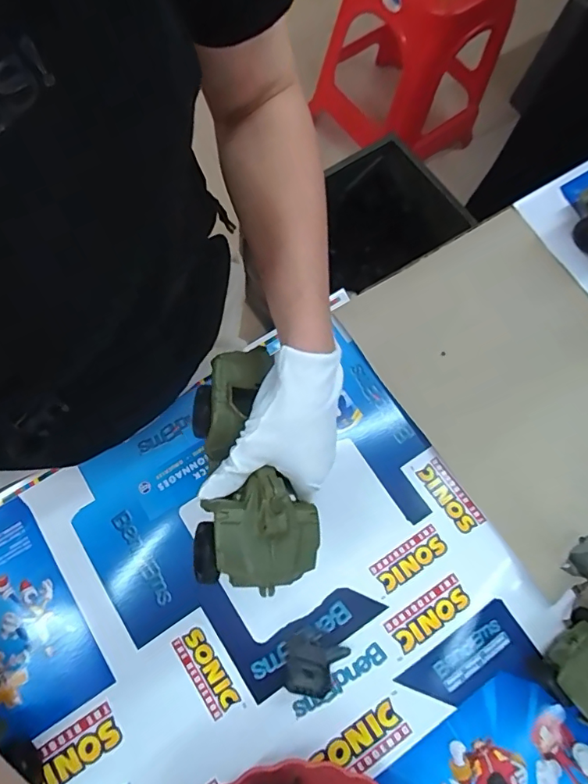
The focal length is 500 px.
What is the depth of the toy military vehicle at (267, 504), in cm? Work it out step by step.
Edges: (264, 349), (262, 596)
Physical size ~ 18.9 cm
Apparent size = sqrt((264 - 262)**2 + (596 - 349)**2) = 247 px
Depth = focal length * physical size / apparent size = 500 * 18.9 / 247 = 38.3 cm
